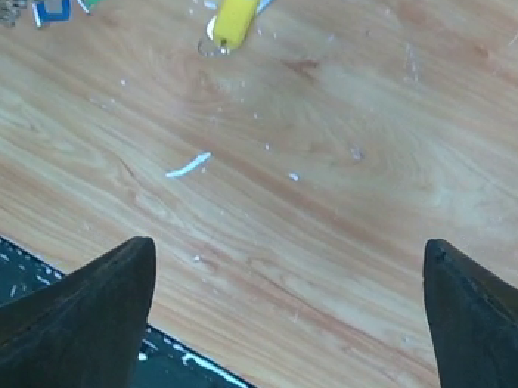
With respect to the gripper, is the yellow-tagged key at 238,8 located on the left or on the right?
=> Left
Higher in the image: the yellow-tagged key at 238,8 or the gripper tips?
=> The yellow-tagged key at 238,8
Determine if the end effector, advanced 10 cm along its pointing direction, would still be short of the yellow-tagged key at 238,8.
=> Yes
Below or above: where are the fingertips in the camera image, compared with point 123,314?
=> Above
